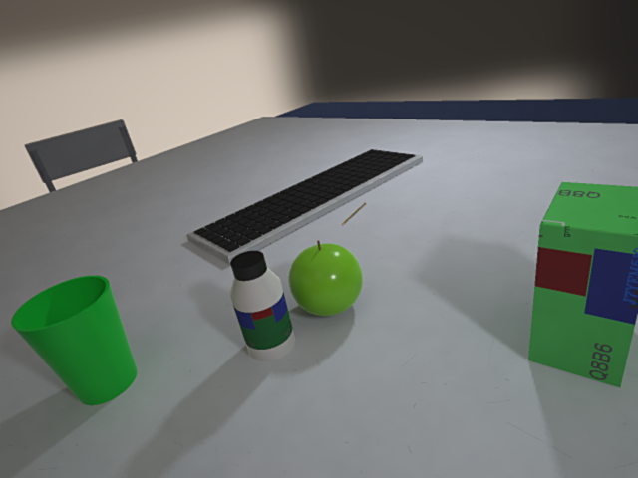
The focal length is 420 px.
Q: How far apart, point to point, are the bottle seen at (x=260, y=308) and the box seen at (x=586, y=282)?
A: 247 mm
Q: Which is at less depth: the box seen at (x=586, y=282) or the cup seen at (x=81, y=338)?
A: the box
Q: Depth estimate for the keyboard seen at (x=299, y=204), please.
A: 671 mm
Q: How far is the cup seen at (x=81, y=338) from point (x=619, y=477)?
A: 390 mm
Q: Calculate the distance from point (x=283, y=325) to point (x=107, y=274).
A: 355 mm
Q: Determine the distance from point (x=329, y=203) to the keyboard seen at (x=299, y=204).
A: 50 mm
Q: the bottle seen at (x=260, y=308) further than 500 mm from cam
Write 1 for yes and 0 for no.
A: 0
